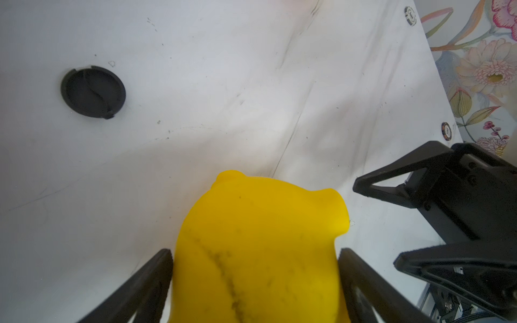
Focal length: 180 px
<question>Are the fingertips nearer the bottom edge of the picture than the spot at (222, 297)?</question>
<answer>No.</answer>
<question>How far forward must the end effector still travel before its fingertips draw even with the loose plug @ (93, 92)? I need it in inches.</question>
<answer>2.9 inches.</answer>
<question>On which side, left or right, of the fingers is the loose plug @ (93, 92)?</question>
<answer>Left.</answer>
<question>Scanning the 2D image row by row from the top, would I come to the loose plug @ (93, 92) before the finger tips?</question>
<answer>Yes.</answer>
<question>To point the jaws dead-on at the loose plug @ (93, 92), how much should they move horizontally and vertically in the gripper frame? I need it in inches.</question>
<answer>4.6 inches left, 2.7 inches up.</answer>
